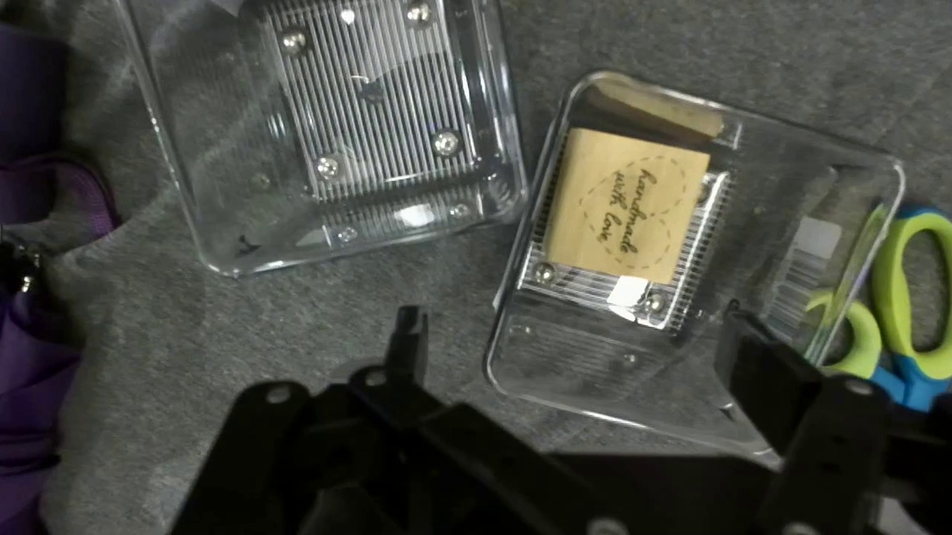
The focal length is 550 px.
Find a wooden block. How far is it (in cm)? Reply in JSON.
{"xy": [629, 179], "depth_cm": 21.0}
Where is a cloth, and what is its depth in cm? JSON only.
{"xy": [834, 65], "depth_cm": 22.8}
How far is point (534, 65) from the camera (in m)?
0.226
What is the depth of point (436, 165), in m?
0.235
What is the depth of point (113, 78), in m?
0.226
